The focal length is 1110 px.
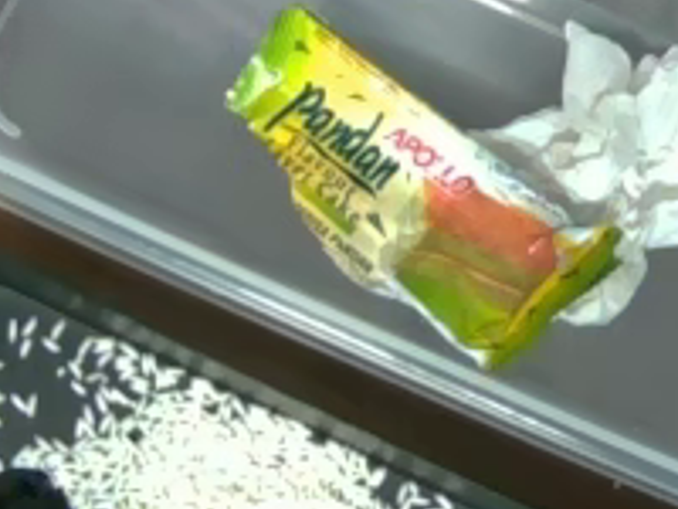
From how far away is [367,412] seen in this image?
359 mm

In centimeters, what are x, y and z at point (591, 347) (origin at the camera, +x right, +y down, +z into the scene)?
(8.2, 3.0, 35.3)

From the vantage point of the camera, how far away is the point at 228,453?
0.359 m

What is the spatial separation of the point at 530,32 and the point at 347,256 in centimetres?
10.2

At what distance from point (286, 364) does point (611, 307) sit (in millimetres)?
105

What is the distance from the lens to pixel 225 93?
1.235ft

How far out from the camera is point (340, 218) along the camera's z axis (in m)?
0.348

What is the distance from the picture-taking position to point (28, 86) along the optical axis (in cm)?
38.2

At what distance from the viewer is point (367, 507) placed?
0.354 meters

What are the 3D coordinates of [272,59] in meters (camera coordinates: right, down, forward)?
(-0.019, -0.062, 0.356)

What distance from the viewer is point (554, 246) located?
324 mm

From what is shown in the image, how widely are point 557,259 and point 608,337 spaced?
1.87 inches

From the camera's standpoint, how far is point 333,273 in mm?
364

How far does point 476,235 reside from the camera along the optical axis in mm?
332

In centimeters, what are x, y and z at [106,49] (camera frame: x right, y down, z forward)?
(-7.5, -6.9, 38.2)
